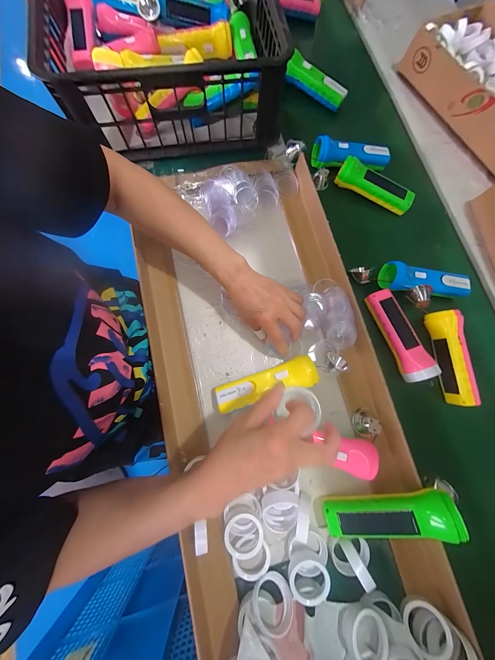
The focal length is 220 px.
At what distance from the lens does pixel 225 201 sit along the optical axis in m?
0.41

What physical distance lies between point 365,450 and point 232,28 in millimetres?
842

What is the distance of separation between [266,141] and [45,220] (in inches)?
17.90

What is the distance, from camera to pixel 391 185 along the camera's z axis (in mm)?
438

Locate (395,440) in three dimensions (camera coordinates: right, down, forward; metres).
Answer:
(0.223, 0.166, 0.334)

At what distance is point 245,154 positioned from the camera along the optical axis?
468mm

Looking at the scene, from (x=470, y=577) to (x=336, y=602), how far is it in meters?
0.25

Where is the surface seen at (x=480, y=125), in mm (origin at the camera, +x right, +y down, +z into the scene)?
(492, -433, 462)

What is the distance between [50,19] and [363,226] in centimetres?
68.1

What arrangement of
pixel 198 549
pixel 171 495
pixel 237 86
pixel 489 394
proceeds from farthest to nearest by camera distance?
pixel 489 394 > pixel 237 86 > pixel 198 549 > pixel 171 495

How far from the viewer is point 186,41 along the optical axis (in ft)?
1.52

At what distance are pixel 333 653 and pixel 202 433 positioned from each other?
0.31 metres

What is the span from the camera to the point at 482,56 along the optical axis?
0.50 m

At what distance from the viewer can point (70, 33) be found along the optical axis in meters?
0.40

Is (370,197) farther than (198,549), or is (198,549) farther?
(370,197)

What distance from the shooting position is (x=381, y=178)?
0.44 metres

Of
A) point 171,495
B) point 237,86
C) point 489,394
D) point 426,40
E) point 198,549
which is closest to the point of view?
point 171,495

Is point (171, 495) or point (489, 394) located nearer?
point (171, 495)

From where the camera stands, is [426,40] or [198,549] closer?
[198,549]

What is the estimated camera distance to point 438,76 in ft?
1.61

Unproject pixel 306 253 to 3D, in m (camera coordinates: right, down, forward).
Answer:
(0.118, -0.154, 0.442)

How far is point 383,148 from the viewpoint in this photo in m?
0.45

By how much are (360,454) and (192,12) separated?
2.937 feet
